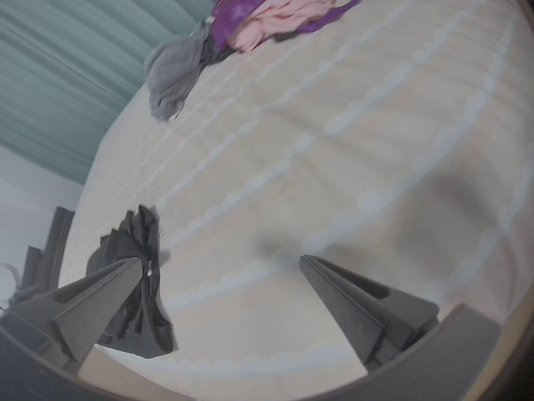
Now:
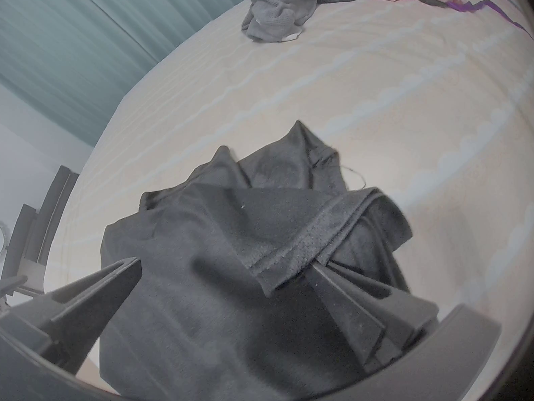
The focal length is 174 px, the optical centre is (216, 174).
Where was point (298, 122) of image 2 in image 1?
[141, 204]
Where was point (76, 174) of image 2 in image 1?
[72, 212]
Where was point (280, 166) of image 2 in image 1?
[135, 225]
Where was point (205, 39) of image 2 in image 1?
[149, 95]
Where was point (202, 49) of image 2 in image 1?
[144, 108]
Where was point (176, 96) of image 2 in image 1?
[124, 160]
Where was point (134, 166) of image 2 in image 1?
[103, 215]
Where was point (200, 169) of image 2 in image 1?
[122, 222]
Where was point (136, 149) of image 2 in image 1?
[104, 202]
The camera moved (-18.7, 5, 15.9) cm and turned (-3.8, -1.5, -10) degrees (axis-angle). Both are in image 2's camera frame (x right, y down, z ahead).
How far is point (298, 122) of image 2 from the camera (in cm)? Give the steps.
Same point in image 1: (141, 204)
Lens distortion: too large to triangulate
Estimated depth ≈ 12.4 cm
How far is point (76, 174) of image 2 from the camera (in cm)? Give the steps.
Same point in image 1: (72, 212)
Lens distortion: too large to triangulate
Estimated depth ≈ 191.1 cm
